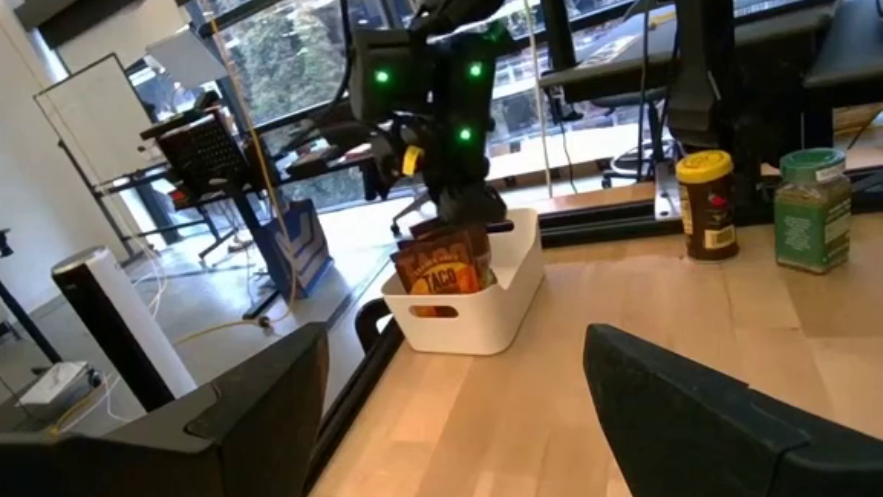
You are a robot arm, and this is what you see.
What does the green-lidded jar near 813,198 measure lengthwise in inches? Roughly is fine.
4 in
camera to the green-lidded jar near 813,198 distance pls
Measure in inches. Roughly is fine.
17 in
